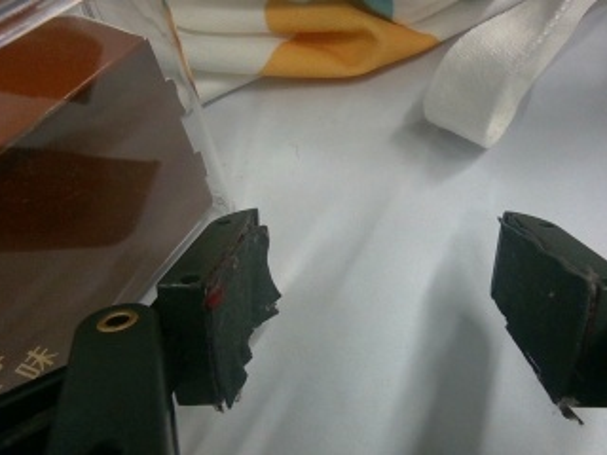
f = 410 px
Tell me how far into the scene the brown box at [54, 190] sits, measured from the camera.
8.0 centimetres
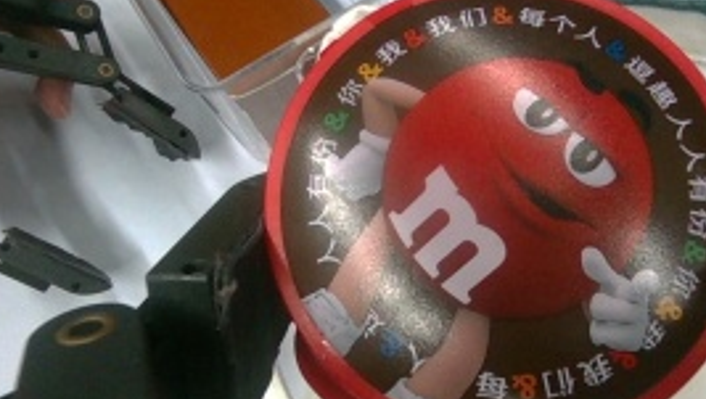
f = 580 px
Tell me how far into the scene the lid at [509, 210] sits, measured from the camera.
7.9 centimetres
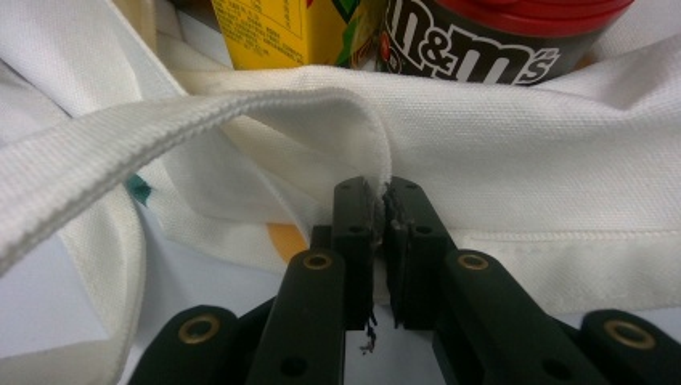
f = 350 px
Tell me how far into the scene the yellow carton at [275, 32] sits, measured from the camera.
9.8 centimetres
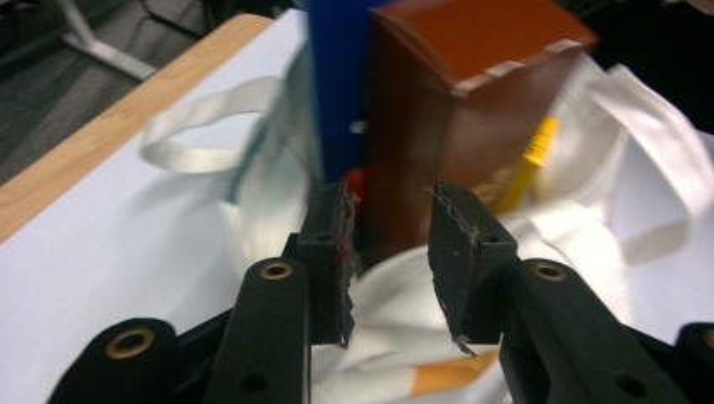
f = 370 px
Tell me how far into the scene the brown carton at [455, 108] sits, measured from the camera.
12.0 centimetres
